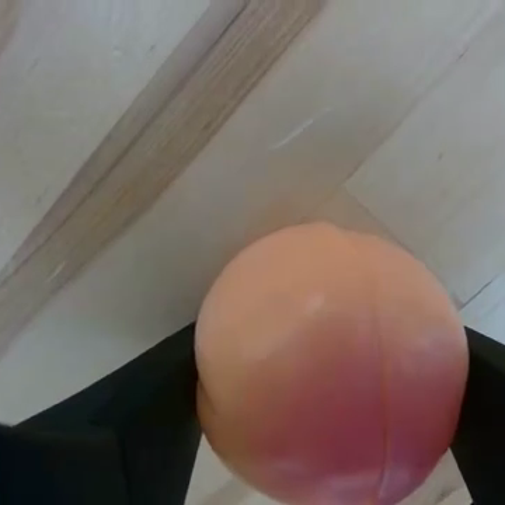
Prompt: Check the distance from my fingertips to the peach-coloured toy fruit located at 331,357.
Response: 3.6 cm

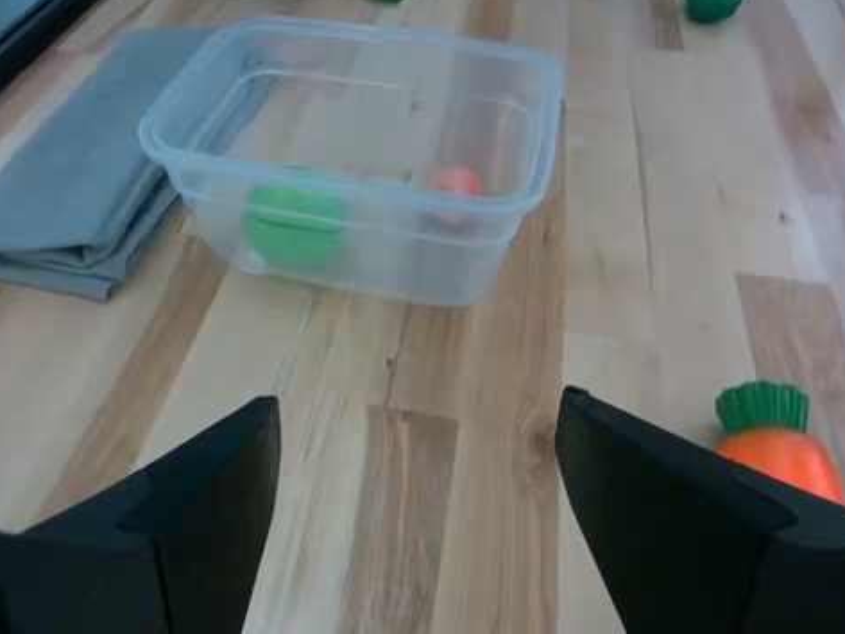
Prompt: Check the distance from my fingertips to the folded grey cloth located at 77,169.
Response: 31.4 cm

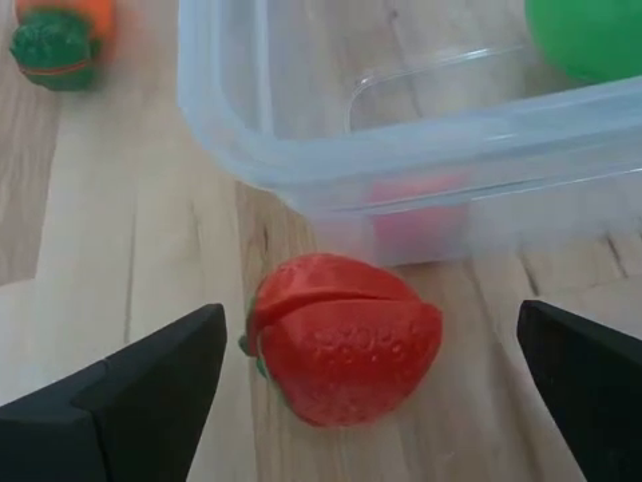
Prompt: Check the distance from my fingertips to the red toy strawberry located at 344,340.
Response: 1.3 cm

